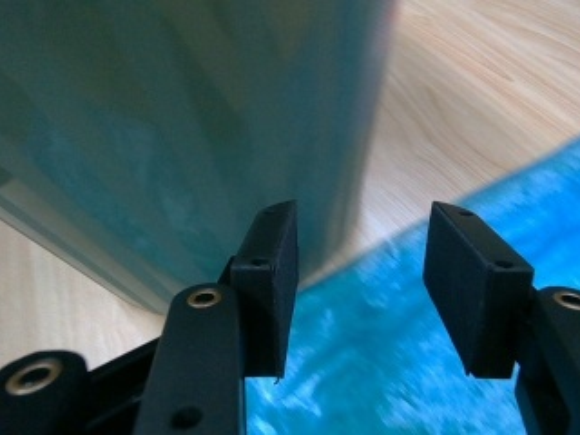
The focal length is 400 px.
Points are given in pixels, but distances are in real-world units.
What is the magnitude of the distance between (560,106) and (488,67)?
60 mm

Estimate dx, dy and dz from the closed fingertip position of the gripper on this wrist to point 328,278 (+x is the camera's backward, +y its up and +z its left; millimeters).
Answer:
(-84, -24, -1)

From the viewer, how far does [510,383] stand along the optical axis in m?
0.156

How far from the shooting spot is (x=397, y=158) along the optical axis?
24.0 cm

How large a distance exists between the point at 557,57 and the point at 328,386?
29.5 cm

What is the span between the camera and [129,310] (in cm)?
20.0

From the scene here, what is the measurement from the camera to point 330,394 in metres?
0.163

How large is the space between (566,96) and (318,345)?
242 mm

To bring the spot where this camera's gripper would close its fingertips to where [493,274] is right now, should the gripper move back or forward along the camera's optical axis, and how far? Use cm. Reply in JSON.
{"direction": "back", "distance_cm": 4.4}

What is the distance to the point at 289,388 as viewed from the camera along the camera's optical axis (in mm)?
166

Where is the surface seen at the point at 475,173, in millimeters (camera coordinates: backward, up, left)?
(-226, 27, -111)

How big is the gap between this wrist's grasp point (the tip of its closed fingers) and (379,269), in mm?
90

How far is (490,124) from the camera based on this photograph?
9.79 inches

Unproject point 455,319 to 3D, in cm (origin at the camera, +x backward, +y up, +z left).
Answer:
(-8.3, -2.2, -3.6)

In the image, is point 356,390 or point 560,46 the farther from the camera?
point 560,46

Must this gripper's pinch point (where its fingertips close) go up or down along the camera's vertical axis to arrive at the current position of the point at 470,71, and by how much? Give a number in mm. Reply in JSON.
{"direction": "up", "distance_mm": 116}

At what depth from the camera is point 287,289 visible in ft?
0.286

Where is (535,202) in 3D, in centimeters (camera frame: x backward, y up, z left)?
(-20.8, 0.9, -13.7)

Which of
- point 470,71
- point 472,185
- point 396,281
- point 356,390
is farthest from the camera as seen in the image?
point 470,71

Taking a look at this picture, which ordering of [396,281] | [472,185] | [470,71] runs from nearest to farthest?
[396,281], [472,185], [470,71]

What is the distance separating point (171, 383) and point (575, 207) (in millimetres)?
231

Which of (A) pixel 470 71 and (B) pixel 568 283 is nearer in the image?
(B) pixel 568 283

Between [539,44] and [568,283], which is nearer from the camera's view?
[568,283]

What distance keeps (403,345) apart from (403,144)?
13.0 cm

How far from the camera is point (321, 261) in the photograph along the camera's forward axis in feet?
0.663

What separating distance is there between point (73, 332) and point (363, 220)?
154 millimetres

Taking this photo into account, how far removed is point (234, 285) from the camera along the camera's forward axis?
7.3cm
